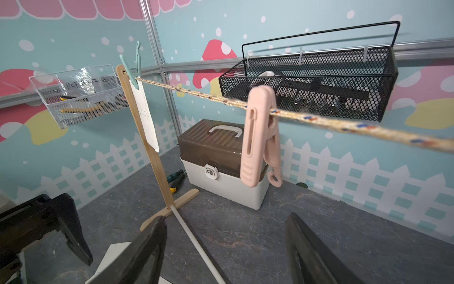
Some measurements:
Prompt: In this image, how far are the gripper's fingertips from the teal clothespin at <131, 74>? Answer in meters.
Response: 0.310 m

